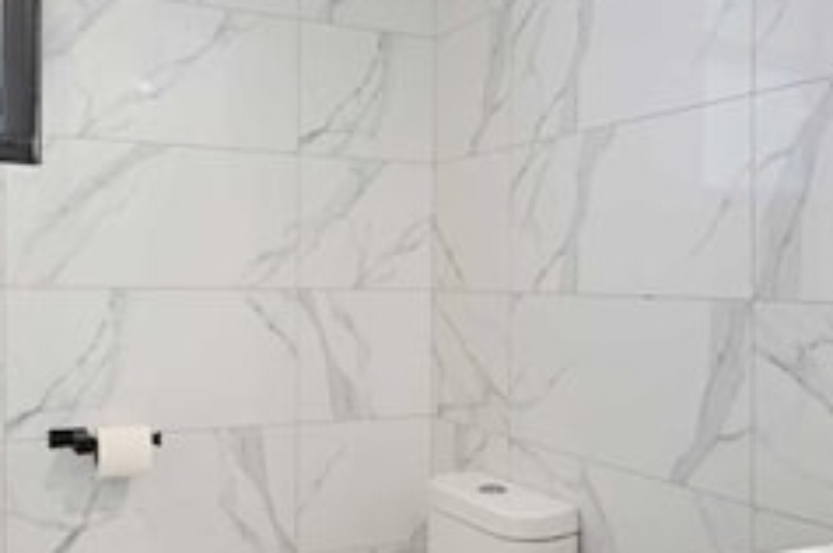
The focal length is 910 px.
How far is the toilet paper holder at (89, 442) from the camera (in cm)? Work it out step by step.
Edge pixels: (46, 440), (162, 440)
Real size ~ 24.3 cm
Size in pixels = 162 - 46 = 116 px
Distance = focal length * real size / size in pixels = 910 * 24.3 / 116 = 190.6 cm
